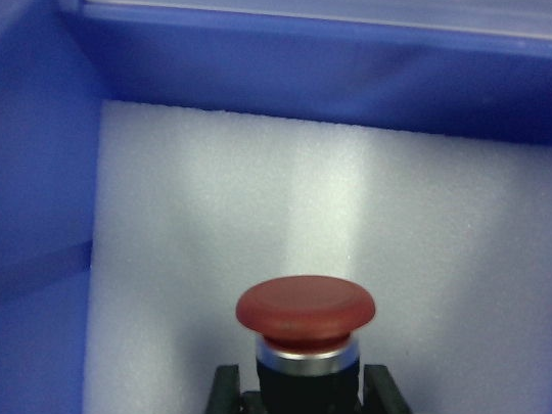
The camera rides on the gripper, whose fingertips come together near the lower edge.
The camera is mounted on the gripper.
the white foam distance from fingertips (cm)	8
